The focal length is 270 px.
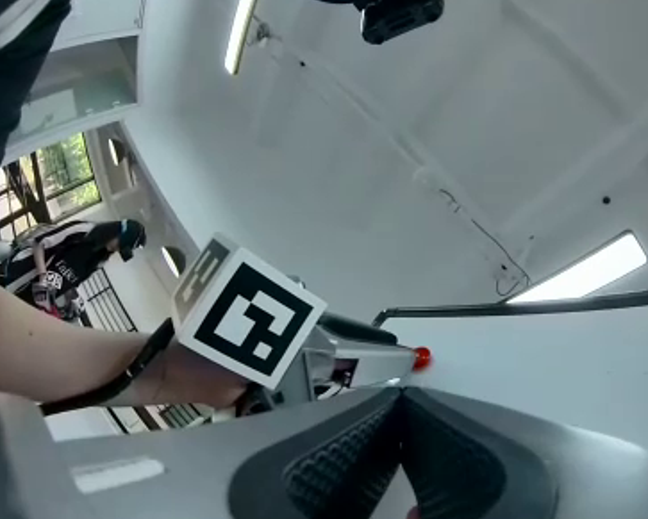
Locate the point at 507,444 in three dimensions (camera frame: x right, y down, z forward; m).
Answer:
(0.045, 0.051, 0.052)

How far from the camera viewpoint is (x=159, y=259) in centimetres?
503.6

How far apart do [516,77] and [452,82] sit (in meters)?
0.541

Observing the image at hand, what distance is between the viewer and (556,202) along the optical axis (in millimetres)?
1554

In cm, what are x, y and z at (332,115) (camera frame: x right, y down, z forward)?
(3.7, -156.4, 275.6)

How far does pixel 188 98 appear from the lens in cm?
338.7

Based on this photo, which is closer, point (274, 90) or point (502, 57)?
point (502, 57)

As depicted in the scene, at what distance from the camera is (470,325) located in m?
0.278

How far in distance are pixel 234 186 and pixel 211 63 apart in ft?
5.654

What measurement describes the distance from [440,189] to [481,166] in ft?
2.776

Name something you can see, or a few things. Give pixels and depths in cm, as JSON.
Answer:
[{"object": "red magnet", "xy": [422, 359], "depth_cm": 26.2}]

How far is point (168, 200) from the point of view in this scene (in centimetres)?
287.7

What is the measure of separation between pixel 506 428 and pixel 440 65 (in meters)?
2.588

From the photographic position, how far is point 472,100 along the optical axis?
1.770m

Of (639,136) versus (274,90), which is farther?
(274,90)

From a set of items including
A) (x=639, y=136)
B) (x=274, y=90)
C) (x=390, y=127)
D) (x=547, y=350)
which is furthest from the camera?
(x=274, y=90)

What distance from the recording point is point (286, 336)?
17.1 centimetres

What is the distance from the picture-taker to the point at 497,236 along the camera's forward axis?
6.727 feet
